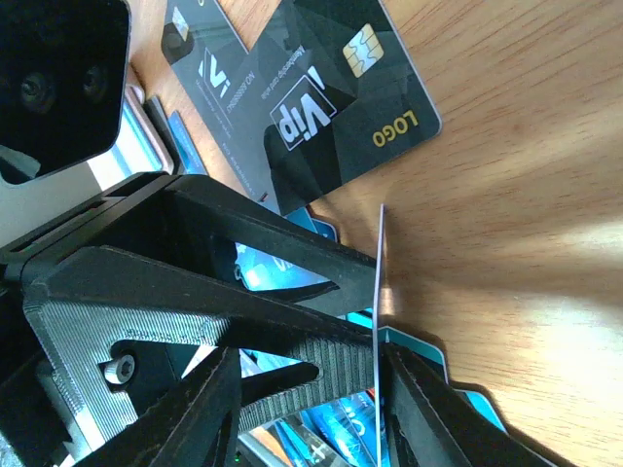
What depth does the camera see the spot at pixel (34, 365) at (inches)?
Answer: ~3.7 inches
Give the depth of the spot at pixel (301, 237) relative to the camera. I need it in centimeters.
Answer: ~12.5 centimeters
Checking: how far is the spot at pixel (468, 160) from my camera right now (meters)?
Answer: ~0.086 meters
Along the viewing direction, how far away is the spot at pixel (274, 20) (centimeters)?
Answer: ~11.2 centimeters
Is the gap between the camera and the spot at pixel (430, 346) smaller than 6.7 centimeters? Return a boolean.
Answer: false
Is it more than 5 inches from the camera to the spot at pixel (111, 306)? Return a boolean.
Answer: false
